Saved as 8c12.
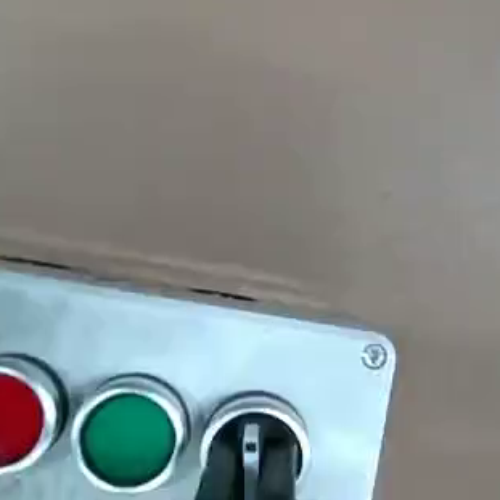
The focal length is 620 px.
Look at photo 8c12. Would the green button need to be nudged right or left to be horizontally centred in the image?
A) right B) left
A
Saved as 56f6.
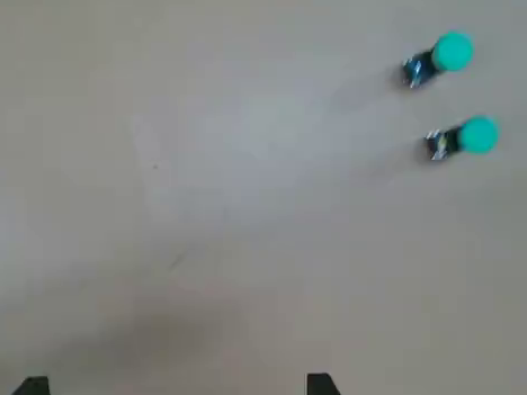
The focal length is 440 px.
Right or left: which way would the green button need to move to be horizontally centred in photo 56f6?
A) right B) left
B
